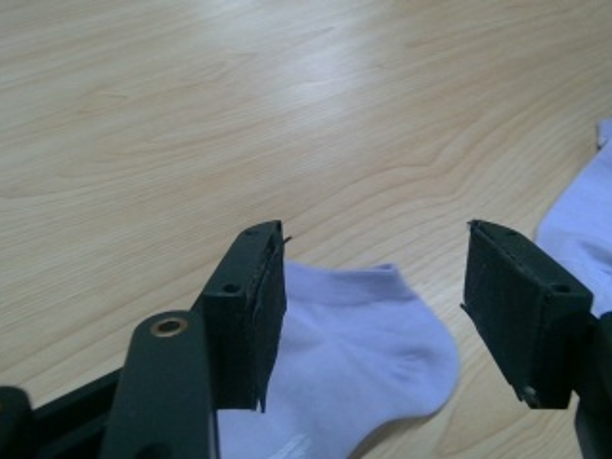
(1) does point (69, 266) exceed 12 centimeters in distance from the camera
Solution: Yes
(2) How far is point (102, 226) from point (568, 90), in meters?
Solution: About 0.320 meters
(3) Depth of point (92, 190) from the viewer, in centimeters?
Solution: About 24.0 centimeters
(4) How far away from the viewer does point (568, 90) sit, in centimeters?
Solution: About 28.6 centimeters
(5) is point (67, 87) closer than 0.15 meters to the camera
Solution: No
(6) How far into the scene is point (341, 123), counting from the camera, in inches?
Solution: About 10.6 inches
